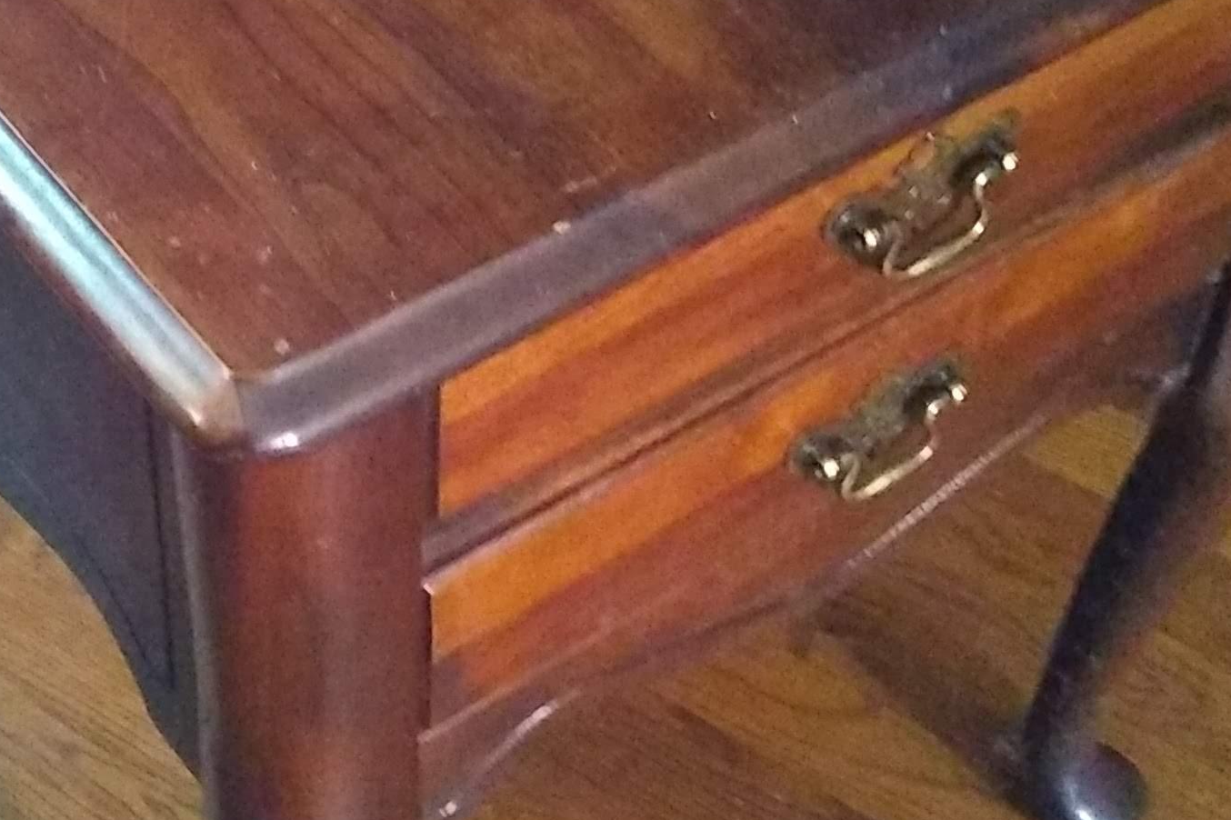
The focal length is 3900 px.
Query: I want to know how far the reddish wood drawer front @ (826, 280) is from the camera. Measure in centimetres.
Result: 149
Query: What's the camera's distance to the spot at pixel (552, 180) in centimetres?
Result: 137
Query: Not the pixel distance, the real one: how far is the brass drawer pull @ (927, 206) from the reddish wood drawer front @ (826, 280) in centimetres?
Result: 5
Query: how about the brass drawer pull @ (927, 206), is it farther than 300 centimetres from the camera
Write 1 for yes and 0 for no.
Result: 0
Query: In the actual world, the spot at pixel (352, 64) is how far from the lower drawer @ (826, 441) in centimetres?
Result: 30
